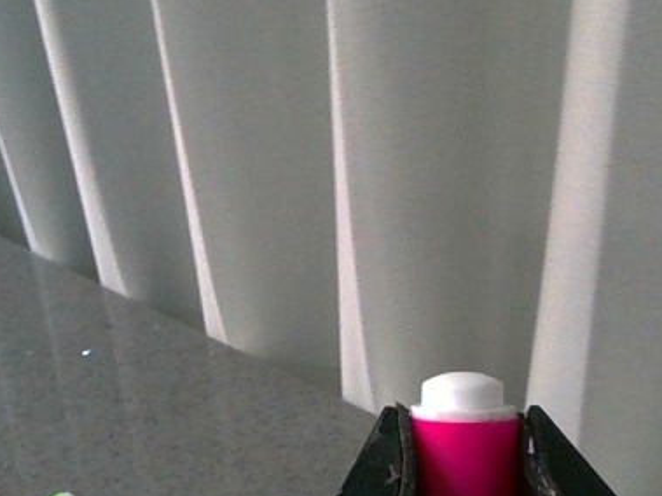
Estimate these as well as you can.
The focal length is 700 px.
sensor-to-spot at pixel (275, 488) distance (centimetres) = 43
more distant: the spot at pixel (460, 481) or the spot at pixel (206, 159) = spot at pixel (206, 159)
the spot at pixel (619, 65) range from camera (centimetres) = 27
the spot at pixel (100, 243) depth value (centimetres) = 64
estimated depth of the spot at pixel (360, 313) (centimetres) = 43
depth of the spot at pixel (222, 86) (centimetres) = 46
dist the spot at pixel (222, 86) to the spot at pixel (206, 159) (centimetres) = 5
